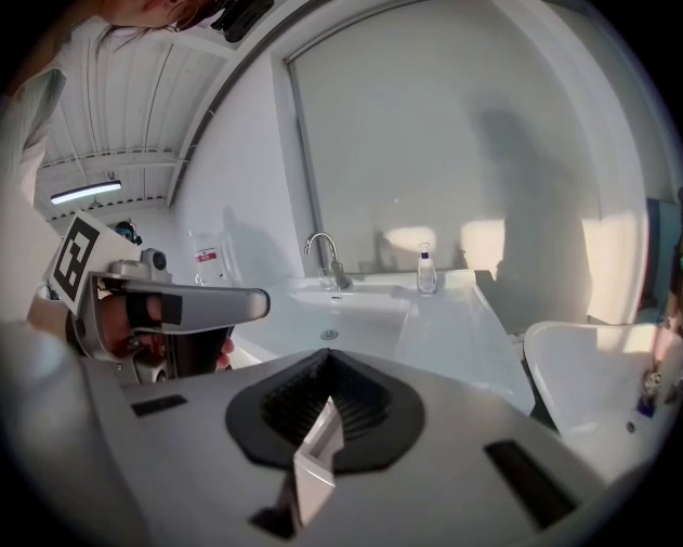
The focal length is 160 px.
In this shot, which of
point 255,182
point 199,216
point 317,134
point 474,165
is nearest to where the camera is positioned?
point 474,165

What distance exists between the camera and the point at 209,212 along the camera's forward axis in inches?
53.07

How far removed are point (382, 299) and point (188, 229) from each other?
116.40 inches

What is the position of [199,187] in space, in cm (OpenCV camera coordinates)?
(-165.3, -99.8, 140.4)

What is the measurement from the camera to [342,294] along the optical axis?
62.6cm

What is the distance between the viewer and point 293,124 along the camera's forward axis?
29.78 inches

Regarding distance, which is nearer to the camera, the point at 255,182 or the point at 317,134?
the point at 317,134

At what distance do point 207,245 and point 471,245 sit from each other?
1824 mm

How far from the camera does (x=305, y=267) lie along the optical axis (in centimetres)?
85.8

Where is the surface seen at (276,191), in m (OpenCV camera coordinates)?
(-0.356, -0.452, 0.803)

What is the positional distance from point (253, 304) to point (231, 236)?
4.623ft

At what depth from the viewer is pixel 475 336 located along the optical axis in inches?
9.63

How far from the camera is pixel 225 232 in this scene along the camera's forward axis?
4.002ft

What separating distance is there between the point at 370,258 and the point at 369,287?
21.9 cm

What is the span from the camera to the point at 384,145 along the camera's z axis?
0.616 meters

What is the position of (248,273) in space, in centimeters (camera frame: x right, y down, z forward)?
(-72.2, 0.1, 116.4)

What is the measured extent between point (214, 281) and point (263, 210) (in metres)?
0.850

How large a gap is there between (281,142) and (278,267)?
714 millimetres

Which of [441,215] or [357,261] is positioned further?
[357,261]

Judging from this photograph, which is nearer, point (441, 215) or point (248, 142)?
point (441, 215)

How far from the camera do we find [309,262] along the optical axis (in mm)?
876

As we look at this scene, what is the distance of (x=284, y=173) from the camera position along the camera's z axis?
74.7 centimetres

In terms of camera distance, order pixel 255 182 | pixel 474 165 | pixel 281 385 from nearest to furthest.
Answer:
pixel 281 385 → pixel 474 165 → pixel 255 182
